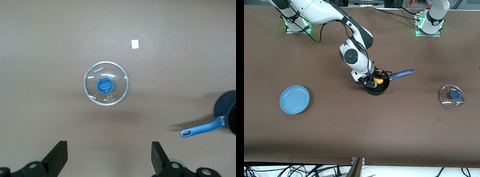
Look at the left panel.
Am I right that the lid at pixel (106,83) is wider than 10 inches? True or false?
false
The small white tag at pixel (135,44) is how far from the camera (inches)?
20.8
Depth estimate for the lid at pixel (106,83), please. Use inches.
19.8
